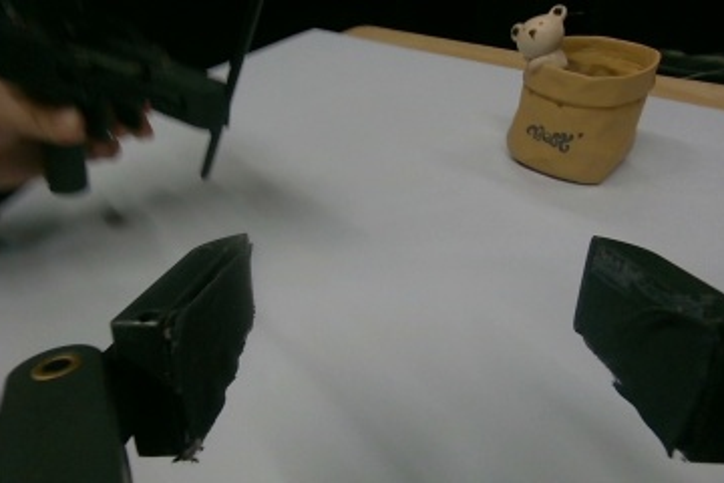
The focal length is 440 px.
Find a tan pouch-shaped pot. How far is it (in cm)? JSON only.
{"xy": [582, 107], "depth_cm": 26.8}
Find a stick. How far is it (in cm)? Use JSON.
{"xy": [232, 81], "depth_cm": 22.7}
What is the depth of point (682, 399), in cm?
6.6
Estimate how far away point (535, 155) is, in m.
0.310
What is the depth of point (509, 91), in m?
0.426
